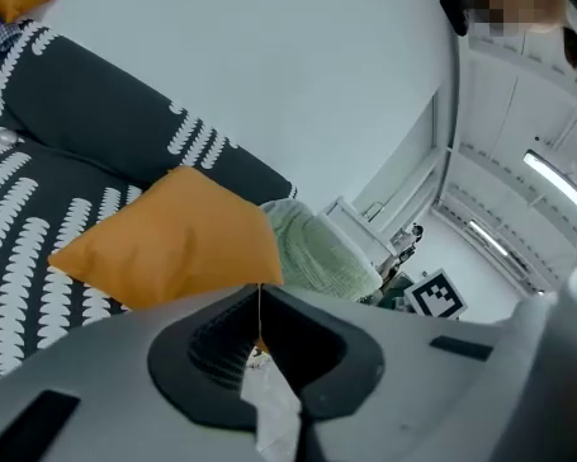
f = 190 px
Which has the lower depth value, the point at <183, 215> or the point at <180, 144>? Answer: The point at <183, 215>
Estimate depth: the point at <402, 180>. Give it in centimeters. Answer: 270.8 cm
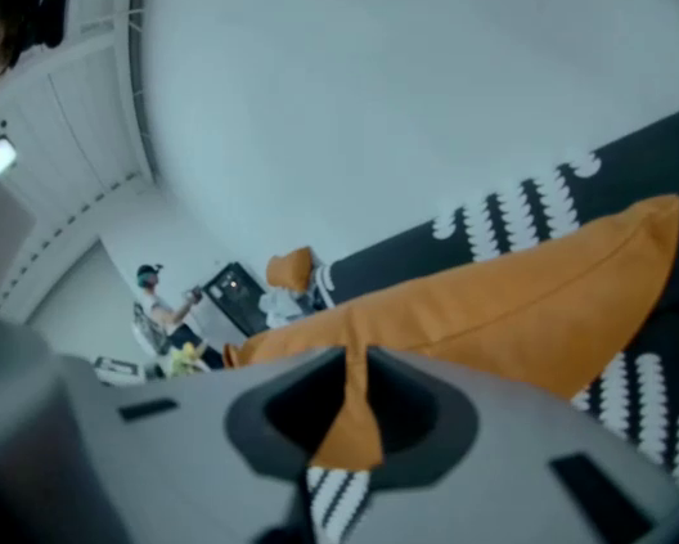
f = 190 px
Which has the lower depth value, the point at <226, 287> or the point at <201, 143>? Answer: The point at <201, 143>
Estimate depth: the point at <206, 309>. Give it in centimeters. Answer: 175.3 cm
